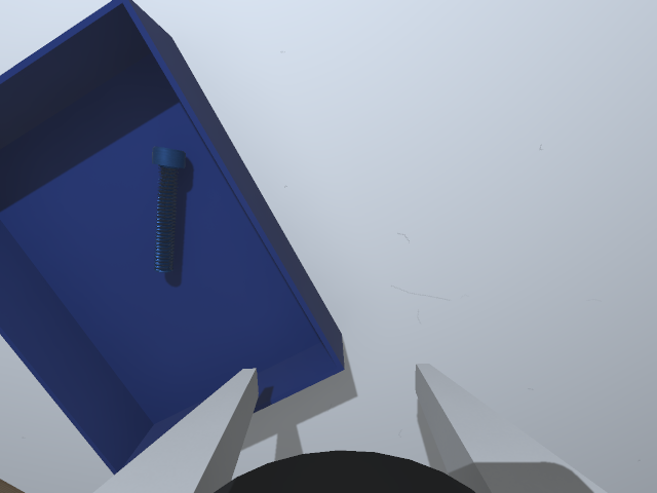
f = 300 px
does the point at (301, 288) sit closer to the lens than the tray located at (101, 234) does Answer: yes
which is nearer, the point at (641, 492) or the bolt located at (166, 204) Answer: When the point at (641, 492) and the bolt located at (166, 204) are compared by distance to the camera, the closer is the bolt located at (166, 204).
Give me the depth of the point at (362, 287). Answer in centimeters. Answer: From where the picture was taken, the point at (362, 287) is about 18.4 centimeters away.
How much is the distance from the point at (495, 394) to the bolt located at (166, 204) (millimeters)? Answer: The point at (495, 394) and the bolt located at (166, 204) sit about 231 millimeters from each other.
